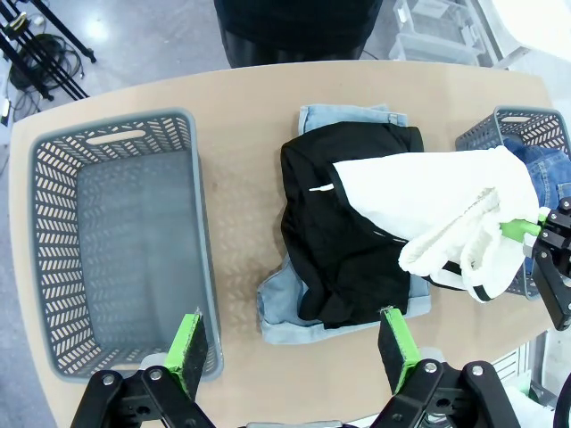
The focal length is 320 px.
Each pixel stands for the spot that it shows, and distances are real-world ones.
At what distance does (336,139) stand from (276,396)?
0.38m

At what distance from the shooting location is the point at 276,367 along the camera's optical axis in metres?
0.44

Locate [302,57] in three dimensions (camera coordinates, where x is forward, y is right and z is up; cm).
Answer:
(66.0, 4.0, 35.2)

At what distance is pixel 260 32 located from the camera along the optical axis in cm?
58.0

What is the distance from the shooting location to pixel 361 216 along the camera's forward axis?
31.9 cm

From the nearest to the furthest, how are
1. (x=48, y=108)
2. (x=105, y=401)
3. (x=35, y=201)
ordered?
(x=105, y=401)
(x=35, y=201)
(x=48, y=108)

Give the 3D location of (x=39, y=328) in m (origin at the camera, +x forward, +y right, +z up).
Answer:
(0.399, -0.404, -0.187)

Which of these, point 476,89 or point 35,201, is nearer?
point 35,201

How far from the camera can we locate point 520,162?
0.22m

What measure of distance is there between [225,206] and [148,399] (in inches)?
14.96

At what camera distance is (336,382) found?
450 millimetres

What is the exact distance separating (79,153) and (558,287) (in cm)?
54.2

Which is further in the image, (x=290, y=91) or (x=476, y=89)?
(x=476, y=89)

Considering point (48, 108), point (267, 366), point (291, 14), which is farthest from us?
point (48, 108)

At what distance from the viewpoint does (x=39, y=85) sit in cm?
112.0

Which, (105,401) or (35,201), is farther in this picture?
(35,201)

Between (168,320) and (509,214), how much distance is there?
433 millimetres

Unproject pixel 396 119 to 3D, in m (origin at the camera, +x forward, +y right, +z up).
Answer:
(0.446, 0.167, 0.142)

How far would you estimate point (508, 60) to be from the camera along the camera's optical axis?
88.3cm

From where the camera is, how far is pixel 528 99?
56.4 centimetres

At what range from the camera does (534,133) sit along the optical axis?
49.8cm

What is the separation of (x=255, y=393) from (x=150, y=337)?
178 mm

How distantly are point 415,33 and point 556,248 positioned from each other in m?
1.64
